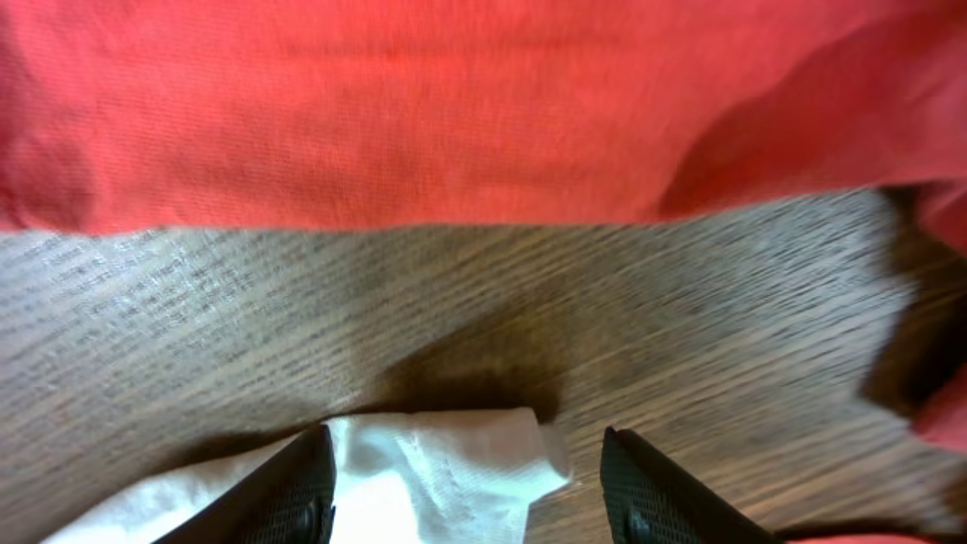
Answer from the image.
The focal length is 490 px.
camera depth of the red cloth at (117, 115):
3.5 in
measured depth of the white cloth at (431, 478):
4.2 in
